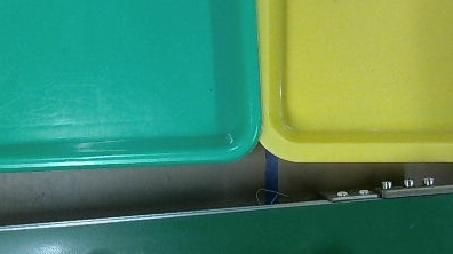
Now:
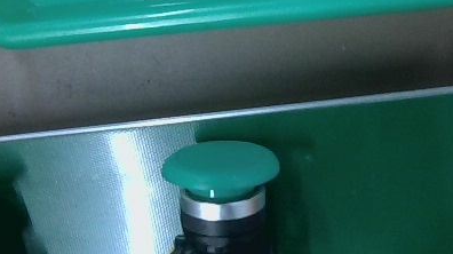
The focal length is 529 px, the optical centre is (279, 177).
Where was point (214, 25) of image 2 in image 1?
[83, 167]
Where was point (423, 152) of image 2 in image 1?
[190, 247]
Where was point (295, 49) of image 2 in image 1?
[138, 179]
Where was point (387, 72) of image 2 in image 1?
[193, 194]
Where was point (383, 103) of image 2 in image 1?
[168, 220]
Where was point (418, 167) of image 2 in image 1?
out of view
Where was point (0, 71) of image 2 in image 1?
out of view
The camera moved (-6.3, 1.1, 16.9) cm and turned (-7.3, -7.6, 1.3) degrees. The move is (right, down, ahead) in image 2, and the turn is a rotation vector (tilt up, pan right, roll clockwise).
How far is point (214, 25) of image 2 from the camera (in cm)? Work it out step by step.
Same point in image 1: (83, 167)
Lens distortion: small
Without the rotation = (83, 167) rotated by (7.3, 7.6, -1.3) degrees = (157, 104)
Parallax in y = 104 - 25 = 79 px
Pixels from centre = 104 - 177 = -73 px
Depth = (focal length * move down - pixels from centre * move ahead) / parallax = (529 * 1.1 - (-73) * 16.9) / 79 = (581.9 - (-1233.7)) / 79 = 1815.6 / 79 = 23.0 cm
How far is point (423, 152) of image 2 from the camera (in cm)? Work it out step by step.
Same point in image 1: (190, 247)
Lens distortion: small
Without the rotation = (190, 247) rotated by (7.3, 7.6, -1.3) degrees = (262, 180)
Parallax in x = 262 - 423 = -161 px
Pixels from centre = 262 - 279 = -17 px
Depth = (focal length * move right - pixels from centre * move ahead) / parallax = (529 * (-6.3) - (-17) * 16.9) / (-161) = (-3332.7 - (-287.3)) / (-161) = -3045.4 / (-161) = 18.9 cm
